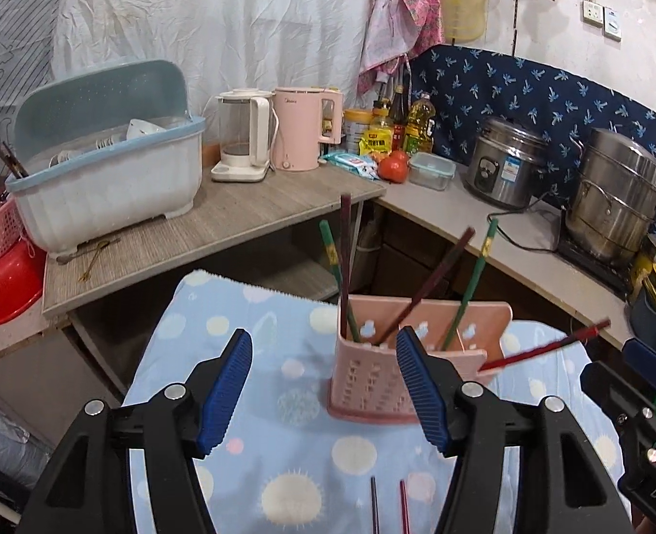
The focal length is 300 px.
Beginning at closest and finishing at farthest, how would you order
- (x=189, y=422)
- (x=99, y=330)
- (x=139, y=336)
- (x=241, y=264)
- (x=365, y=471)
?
(x=189, y=422)
(x=365, y=471)
(x=99, y=330)
(x=139, y=336)
(x=241, y=264)

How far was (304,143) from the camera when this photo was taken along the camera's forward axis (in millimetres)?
754

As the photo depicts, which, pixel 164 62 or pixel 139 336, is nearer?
pixel 164 62

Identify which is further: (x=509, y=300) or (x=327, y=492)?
(x=509, y=300)

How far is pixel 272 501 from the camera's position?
0.757 ft

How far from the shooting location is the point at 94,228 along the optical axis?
411mm

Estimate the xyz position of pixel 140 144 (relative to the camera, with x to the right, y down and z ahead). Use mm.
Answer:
(-306, -197, 384)

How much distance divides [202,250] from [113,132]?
385 mm

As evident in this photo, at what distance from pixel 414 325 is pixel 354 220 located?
56.0 cm

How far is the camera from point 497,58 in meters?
0.785

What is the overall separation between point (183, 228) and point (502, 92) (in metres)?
1.159

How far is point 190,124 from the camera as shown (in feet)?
1.459

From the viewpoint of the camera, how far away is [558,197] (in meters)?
0.889

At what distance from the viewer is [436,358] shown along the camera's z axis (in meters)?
0.094

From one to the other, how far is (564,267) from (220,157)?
0.988 meters

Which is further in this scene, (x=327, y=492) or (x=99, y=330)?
(x=99, y=330)

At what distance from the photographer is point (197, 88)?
25.03 inches

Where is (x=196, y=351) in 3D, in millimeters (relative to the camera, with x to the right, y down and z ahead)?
(-176, 116, 362)

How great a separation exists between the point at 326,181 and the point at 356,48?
0.619 m

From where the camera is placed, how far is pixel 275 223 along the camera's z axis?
55.9 centimetres

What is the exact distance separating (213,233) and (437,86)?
1.122 meters

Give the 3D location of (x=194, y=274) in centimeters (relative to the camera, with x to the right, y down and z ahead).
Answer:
(-22.4, 1.4, 46.7)

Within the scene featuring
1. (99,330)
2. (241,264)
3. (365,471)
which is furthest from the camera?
(241,264)
